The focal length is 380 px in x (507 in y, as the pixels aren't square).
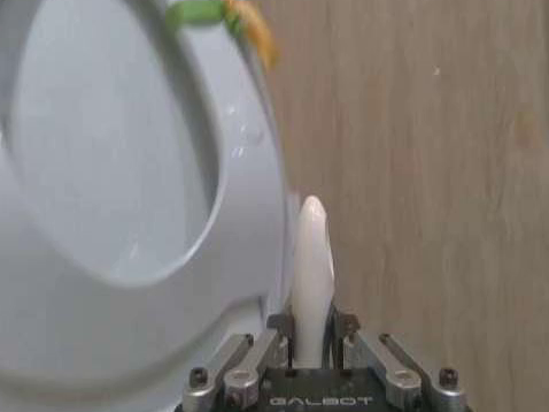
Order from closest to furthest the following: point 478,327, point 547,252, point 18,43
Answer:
1. point 18,43
2. point 547,252
3. point 478,327

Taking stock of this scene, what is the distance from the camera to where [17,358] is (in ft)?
0.913

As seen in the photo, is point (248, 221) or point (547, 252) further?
point (547, 252)

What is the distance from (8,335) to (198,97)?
261 mm

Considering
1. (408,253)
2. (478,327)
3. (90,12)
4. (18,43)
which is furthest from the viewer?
(408,253)

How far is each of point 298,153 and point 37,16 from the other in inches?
21.36

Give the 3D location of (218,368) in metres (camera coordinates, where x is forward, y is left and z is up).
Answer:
(0.137, 0.021, -0.045)

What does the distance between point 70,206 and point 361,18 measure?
0.580 m

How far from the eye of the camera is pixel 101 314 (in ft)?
1.036

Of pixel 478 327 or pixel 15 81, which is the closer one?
pixel 15 81

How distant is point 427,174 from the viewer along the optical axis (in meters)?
0.620

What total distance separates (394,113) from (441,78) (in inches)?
3.64

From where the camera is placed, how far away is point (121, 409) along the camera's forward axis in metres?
0.354

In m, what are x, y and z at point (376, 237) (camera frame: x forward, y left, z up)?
(0.690, -0.193, -0.044)

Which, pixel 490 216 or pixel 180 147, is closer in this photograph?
pixel 180 147

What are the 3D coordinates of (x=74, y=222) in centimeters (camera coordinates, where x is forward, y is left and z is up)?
(35.3, 18.7, -1.1)

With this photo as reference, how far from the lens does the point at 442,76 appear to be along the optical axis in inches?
23.62

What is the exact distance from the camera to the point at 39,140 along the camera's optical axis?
34.4cm

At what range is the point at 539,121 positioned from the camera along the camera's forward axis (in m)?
0.502

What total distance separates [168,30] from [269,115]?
14.2cm

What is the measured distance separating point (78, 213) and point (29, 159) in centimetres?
5.2

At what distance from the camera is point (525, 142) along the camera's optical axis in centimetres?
51.4

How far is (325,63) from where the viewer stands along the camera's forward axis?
77.5cm
